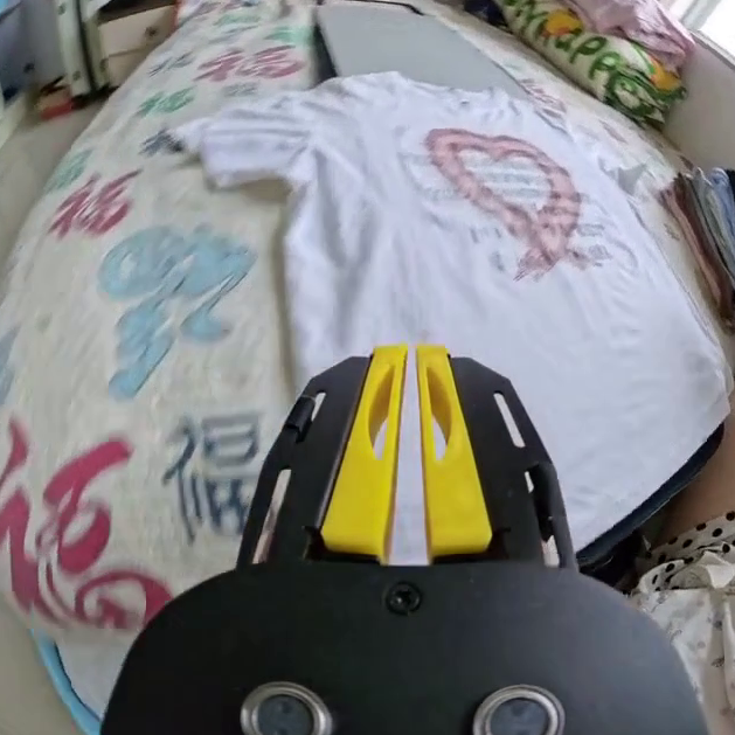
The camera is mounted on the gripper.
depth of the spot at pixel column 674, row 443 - 33 centimetres.
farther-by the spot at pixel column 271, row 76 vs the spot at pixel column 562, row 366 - 19 centimetres.
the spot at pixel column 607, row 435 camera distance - 32 centimetres.
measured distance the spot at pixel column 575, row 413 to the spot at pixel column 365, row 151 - 47 centimetres.
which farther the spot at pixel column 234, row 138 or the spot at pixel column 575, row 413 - The spot at pixel column 234, row 138.
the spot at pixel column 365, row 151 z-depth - 43 centimetres.
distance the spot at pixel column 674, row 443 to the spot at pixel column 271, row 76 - 102 centimetres.
